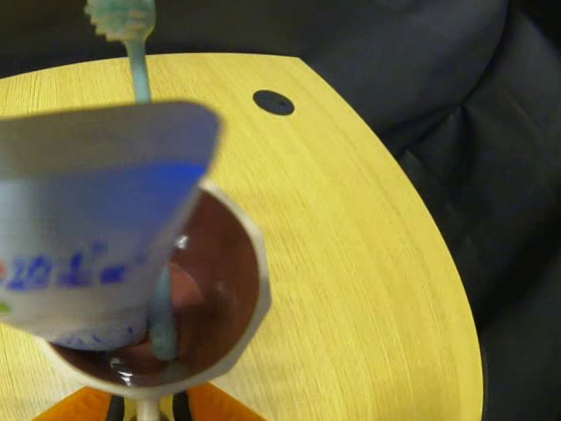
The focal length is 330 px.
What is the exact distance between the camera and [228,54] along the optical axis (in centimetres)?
29.7

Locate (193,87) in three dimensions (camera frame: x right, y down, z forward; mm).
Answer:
(-63, -119, 246)

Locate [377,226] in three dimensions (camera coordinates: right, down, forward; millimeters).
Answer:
(76, 11, 240)

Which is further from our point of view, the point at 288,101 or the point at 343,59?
the point at 343,59

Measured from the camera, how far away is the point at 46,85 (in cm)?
18.9

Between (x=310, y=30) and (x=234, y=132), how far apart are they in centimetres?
20.1

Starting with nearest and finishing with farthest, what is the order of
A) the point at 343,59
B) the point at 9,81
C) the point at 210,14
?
the point at 9,81 → the point at 210,14 → the point at 343,59

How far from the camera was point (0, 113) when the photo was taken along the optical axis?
0.158 meters

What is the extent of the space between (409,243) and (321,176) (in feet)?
0.305

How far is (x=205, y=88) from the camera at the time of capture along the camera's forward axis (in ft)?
0.823

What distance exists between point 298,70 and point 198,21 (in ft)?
0.396

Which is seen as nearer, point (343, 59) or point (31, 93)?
point (31, 93)

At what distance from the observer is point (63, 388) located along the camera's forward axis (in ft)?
0.329

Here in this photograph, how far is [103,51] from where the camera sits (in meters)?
0.227

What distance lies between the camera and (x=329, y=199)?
23.3cm

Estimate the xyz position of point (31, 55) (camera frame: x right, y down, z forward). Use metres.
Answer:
(-0.189, -0.166, 0.185)

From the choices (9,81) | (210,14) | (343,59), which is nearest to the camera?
(9,81)

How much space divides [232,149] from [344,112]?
0.148m

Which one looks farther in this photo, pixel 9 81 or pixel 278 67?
pixel 278 67

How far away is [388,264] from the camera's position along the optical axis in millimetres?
226

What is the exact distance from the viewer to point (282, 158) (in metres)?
0.238

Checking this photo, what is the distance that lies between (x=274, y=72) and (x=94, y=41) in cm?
17.5

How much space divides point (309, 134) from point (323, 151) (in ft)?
0.068
